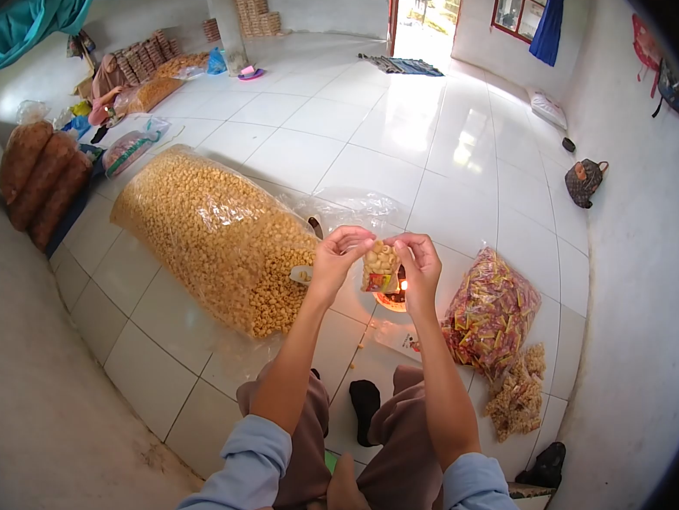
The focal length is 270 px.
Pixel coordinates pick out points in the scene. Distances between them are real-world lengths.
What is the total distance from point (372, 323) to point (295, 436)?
49.5 cm

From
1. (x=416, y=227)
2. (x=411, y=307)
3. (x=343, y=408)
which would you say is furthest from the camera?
(x=416, y=227)

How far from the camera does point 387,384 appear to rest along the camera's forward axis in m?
0.700

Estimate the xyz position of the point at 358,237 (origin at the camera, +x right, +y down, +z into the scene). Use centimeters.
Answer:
(2.6, -2.5, 36.5)

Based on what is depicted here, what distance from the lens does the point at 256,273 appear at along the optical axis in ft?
2.534

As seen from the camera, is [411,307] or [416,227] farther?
[416,227]

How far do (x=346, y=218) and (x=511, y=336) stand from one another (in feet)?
2.228

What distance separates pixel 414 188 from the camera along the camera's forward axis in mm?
1148

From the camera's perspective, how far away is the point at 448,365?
0.318m

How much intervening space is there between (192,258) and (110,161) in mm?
1195

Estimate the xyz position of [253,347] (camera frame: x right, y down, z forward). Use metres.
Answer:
(-0.232, 0.253, 0.667)

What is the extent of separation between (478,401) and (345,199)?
89.3 centimetres

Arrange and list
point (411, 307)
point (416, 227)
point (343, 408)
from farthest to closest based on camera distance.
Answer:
point (416, 227), point (343, 408), point (411, 307)

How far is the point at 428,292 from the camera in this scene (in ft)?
1.123

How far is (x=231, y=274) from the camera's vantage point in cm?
73.5

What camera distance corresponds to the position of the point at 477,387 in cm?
70.6

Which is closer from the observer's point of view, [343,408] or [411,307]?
[411,307]

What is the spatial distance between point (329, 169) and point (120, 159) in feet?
4.215

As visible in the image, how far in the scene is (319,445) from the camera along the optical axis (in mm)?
362

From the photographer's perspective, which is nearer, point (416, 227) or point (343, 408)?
point (343, 408)

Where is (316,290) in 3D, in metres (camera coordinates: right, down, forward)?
(-0.030, 0.047, 0.349)

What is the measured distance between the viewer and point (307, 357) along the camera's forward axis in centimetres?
33.2

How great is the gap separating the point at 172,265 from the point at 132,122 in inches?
72.15
